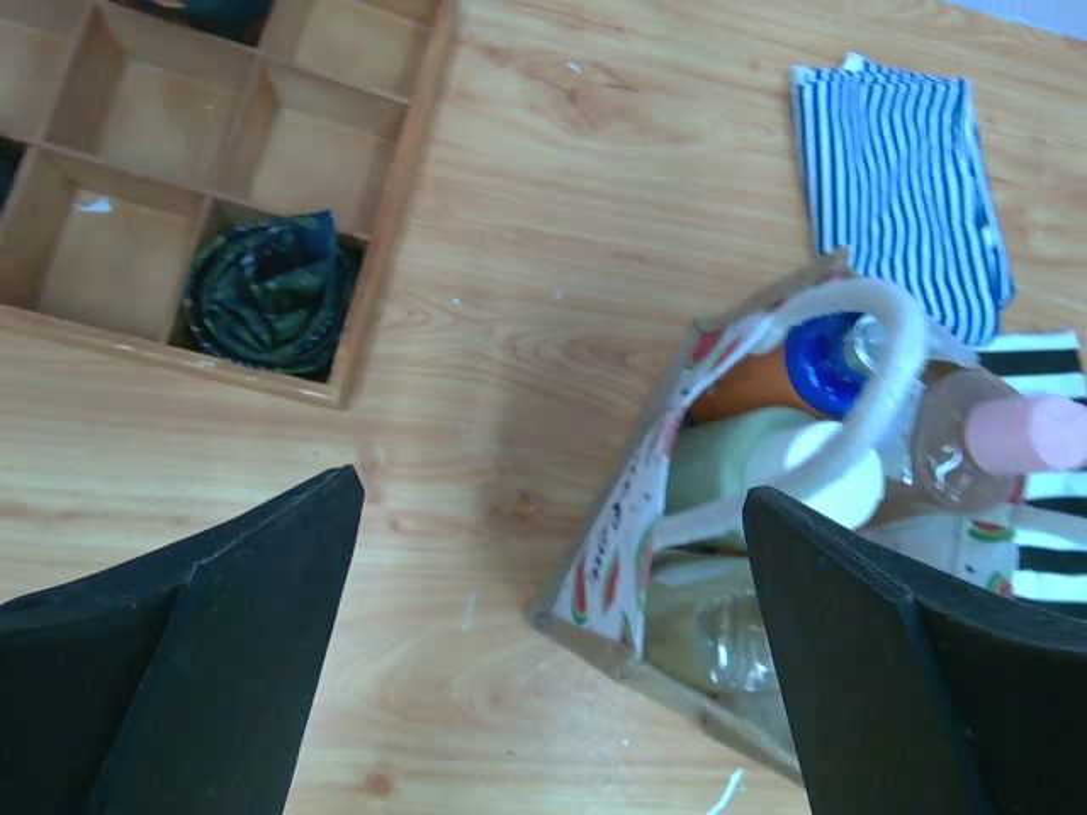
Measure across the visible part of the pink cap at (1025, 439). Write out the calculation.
Actual size: about 2.9 cm
Endpoints: (1025, 398), (1025, 472)
Size in the image = 472 - 398 = 74 px
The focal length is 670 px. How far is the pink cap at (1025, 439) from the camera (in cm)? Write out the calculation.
Depth = focal length * actual size / size in the image = 670 * 2.9 / 74 = 26.3 cm
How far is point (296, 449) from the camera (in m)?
0.38
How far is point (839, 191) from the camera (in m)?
0.47
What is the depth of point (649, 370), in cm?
43.0
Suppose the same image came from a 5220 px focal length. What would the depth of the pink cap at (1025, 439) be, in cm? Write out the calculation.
Depth = focal length * actual size / size in the image = 5220 * 2.9 / 74 = 204.6 cm
